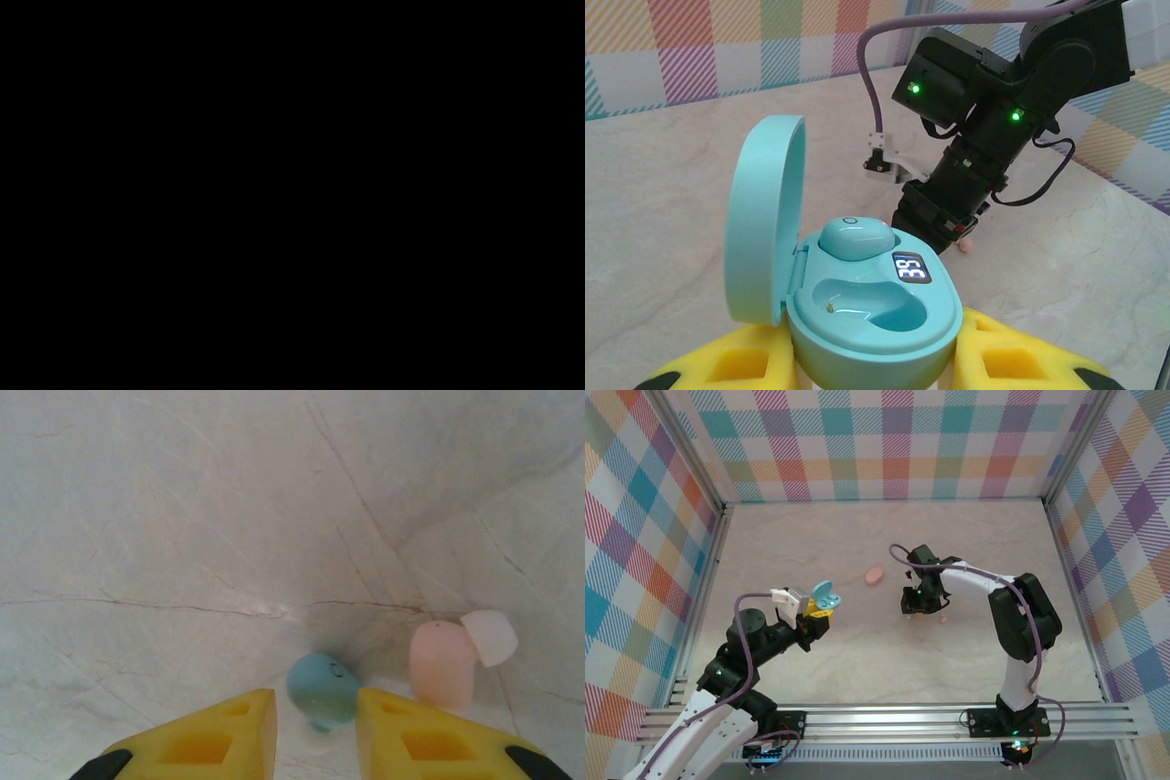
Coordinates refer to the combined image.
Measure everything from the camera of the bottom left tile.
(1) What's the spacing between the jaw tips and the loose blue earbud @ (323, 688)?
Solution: 0.6 centimeters.
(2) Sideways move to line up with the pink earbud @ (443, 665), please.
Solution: 2.8 centimeters right.
